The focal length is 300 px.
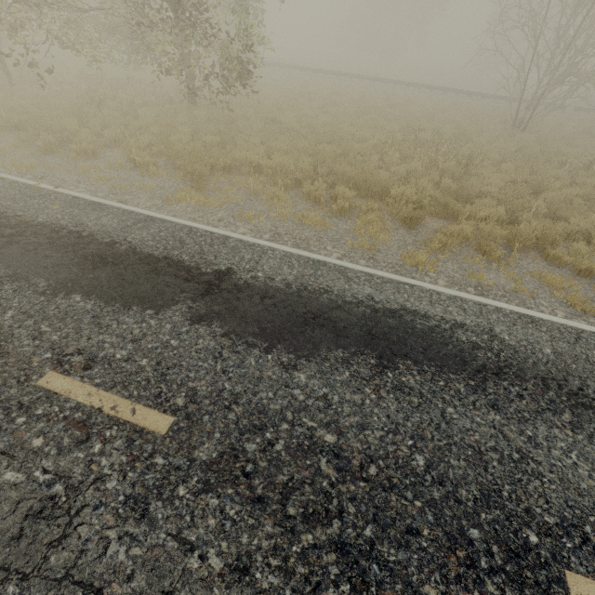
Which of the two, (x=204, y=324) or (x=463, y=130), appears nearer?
(x=204, y=324)

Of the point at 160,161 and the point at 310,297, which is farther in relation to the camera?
the point at 160,161

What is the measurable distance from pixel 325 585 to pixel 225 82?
11.8m

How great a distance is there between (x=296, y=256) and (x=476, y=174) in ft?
27.6

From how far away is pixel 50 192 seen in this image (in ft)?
20.6

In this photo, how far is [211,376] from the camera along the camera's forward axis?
330 centimetres

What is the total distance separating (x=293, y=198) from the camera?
7645 mm

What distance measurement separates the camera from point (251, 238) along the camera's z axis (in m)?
5.74

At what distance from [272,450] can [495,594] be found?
1944 mm

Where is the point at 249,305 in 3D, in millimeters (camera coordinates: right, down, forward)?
(-682, 113, 4238)

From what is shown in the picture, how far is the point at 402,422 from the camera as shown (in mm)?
3127

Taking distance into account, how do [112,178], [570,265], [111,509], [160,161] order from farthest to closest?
[160,161]
[112,178]
[570,265]
[111,509]

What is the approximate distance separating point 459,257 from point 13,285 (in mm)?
7654

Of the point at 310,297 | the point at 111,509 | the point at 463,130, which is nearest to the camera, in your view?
the point at 111,509

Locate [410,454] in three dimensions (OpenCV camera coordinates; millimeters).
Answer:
(1098, 1522, 2891)

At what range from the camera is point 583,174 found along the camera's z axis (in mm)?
10875

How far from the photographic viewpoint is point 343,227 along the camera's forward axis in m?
6.76

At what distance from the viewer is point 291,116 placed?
12227 millimetres

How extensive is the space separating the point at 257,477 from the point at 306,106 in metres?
17.9

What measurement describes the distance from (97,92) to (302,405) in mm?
15470

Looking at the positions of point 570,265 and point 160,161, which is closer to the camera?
point 570,265

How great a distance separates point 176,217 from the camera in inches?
247

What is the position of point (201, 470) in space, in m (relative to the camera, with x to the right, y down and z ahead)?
(-0.84, 1.52, 2.61)
